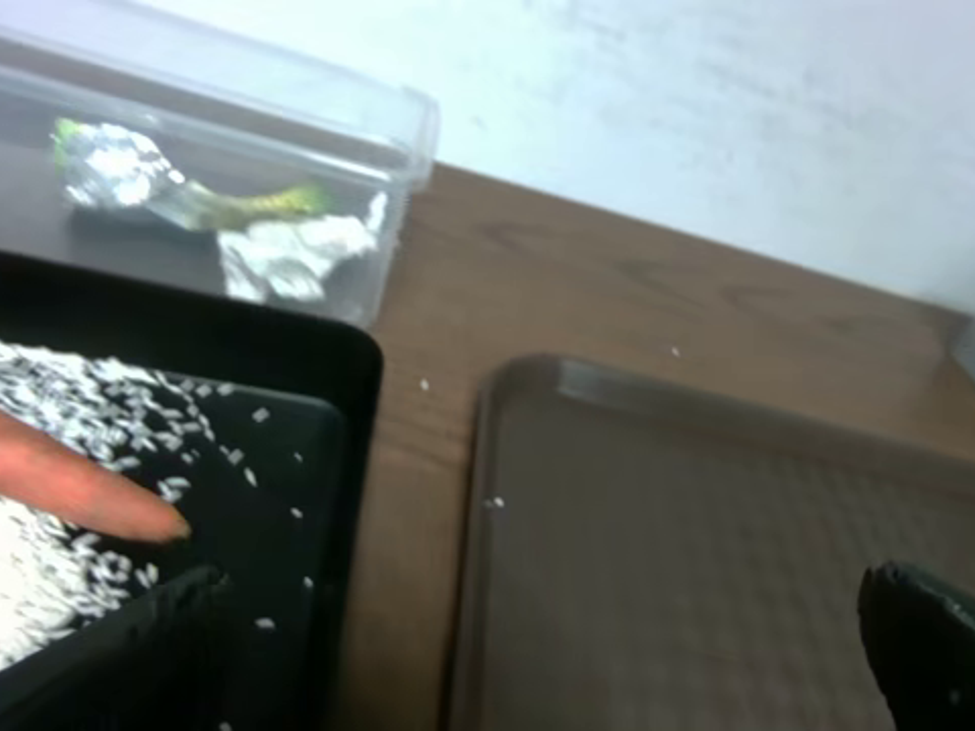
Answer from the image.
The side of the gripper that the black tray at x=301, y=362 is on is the left.
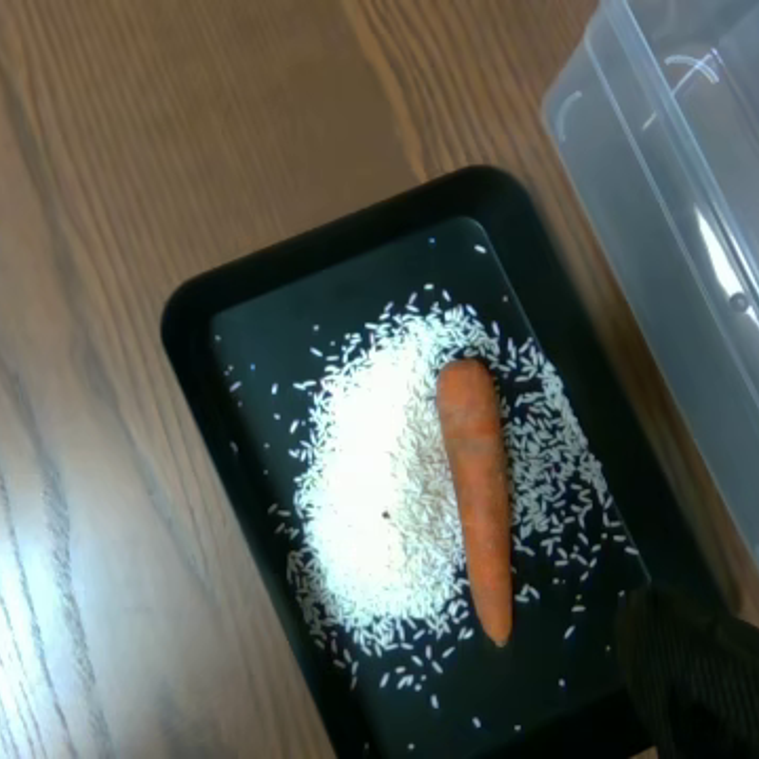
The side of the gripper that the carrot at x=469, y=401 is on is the right.
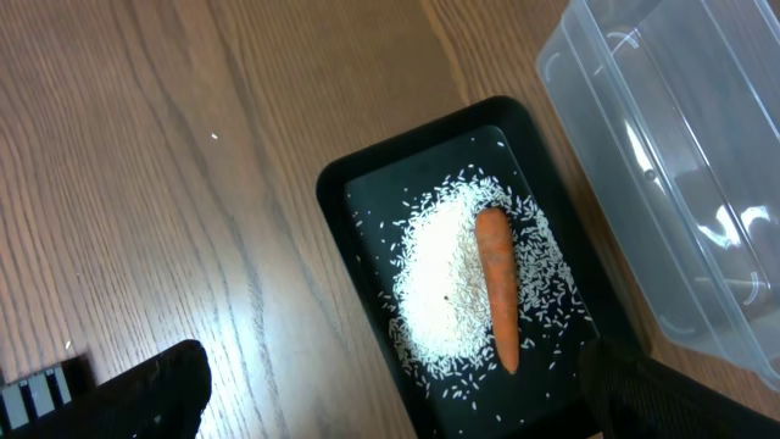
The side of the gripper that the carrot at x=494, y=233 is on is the right.
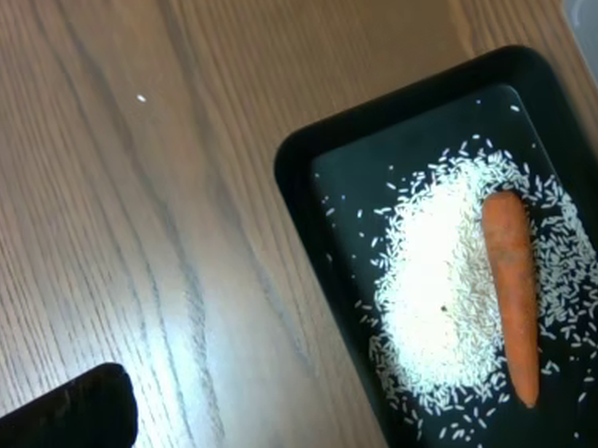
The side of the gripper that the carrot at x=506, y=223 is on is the right.
